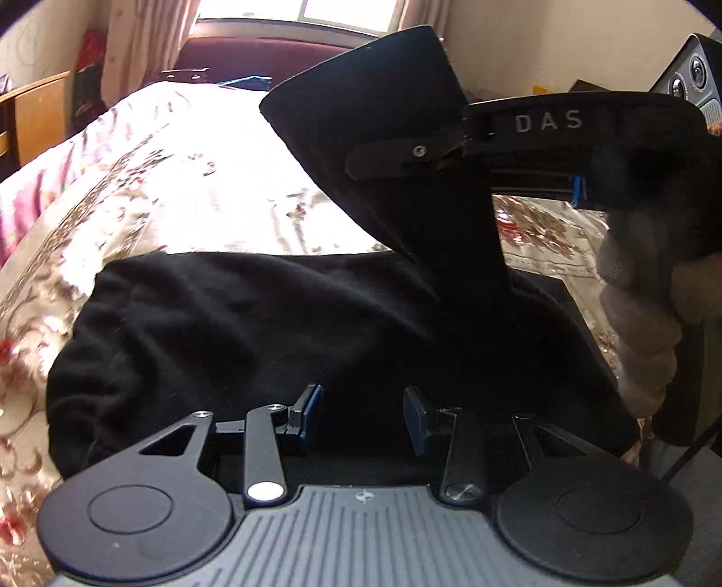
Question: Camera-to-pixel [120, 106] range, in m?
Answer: 0.62 m

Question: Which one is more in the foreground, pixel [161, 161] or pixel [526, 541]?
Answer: pixel [526, 541]

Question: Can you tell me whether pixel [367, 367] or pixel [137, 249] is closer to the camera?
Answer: pixel [367, 367]

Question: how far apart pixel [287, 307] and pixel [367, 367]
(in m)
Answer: 0.07 m

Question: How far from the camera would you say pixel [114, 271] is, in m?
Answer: 0.21 m

